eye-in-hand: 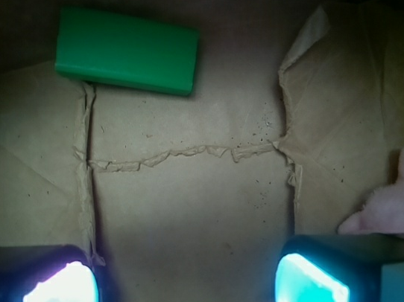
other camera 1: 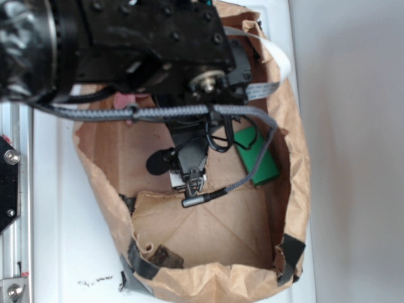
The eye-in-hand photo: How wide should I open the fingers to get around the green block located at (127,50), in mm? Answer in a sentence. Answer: Measured across, the green block located at (127,50) comes to 34 millimeters.
